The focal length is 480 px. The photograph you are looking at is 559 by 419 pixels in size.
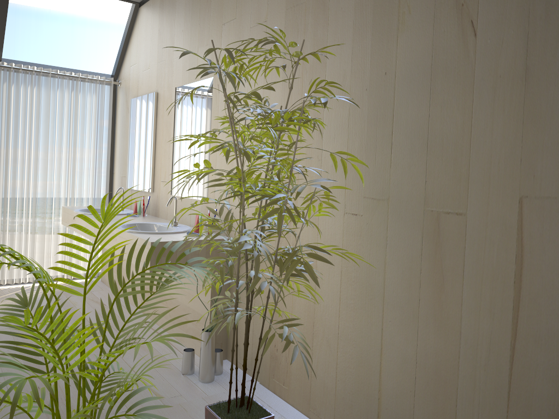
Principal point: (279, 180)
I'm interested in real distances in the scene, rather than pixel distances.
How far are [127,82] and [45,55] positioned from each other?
10.6 metres

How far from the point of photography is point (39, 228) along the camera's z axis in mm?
4706

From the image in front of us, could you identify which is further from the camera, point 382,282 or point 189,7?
point 189,7

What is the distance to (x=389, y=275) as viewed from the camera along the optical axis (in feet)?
6.55

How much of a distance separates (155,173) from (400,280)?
9.01ft

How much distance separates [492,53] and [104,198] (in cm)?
134

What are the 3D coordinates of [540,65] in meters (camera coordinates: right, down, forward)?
(0.82, -0.36, 1.52)

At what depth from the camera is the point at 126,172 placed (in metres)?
4.80

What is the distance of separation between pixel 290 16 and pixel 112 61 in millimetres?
13127

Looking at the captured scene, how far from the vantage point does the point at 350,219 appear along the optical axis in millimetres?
2192

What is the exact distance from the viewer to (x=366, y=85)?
7.01 ft

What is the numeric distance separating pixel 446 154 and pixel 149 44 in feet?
11.0

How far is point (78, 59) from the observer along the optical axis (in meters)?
14.1

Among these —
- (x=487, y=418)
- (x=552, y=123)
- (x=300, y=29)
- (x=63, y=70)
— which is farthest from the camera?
(x=63, y=70)

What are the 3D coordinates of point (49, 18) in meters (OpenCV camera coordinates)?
(-6.55, -4.61, 13.78)

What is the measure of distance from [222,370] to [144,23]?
126 inches

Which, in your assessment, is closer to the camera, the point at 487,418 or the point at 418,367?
the point at 487,418

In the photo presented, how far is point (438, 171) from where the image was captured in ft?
5.95

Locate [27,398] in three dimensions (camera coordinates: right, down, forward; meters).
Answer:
(-0.82, 0.71, 1.56)

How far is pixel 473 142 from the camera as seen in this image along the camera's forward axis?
170 cm

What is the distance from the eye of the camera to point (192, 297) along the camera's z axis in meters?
3.19

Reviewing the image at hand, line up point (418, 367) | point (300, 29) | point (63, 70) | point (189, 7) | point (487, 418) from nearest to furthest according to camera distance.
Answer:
1. point (487, 418)
2. point (418, 367)
3. point (300, 29)
4. point (189, 7)
5. point (63, 70)

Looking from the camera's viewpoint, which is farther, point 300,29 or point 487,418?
point 300,29
